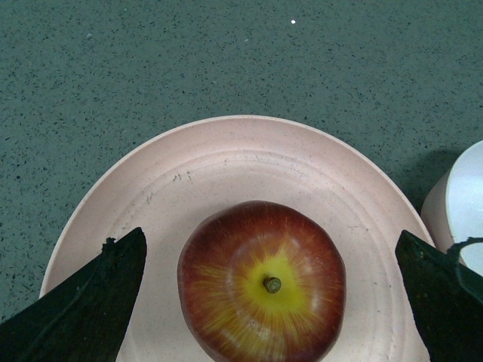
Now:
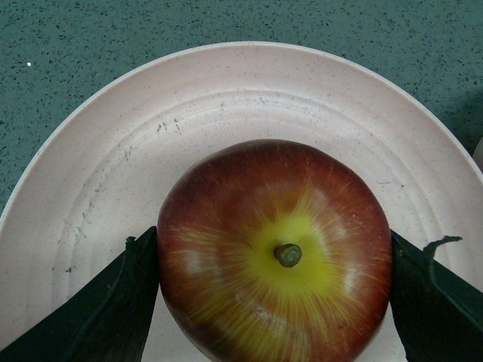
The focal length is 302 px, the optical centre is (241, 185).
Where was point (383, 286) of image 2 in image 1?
[337, 306]
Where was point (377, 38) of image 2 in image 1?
[350, 108]
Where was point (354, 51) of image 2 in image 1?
[331, 118]
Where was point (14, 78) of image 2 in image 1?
[56, 132]
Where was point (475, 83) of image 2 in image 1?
[425, 147]
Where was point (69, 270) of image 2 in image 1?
hidden
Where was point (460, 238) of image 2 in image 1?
hidden
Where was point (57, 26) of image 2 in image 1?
[93, 90]
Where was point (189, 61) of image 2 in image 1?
[201, 128]
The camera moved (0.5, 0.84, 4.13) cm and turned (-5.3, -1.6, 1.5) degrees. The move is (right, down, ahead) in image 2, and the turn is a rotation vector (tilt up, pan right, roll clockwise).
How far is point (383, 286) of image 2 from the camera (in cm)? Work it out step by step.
Same point in image 1: (337, 306)
Lens distortion: small
Without the rotation = (337, 306) rotated by (5.3, 1.6, -1.5) degrees = (346, 273)
Disparity in x = 346 - 383 = -37 px
Pixels from centre = 346 - 241 = 105 px
Depth = (focal length · move right - pixels from centre · move ahead) / disparity = (302 · 0.5 - 105 · 4.13) / (-37) = (151 - 433.65) / (-37) = -282.65 / (-37) = 7.6 cm
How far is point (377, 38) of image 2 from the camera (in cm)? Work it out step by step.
Same point in image 1: (350, 108)
Lens distortion: small
Without the rotation = (350, 108) rotated by (5.3, 1.6, -1.5) degrees = (360, 73)
Disparity in y = 73 - 38 = 35 px
Pixels from centre = 73 - 185 = -112 px
Depth = (focal length · move down - pixels from centre · move ahead) / disparity = (302 · 0.84 - (-112) · 4.13) / 35 = (253.68 - (-462.56)) / 35 = 716.24 / 35 = 20.5 cm
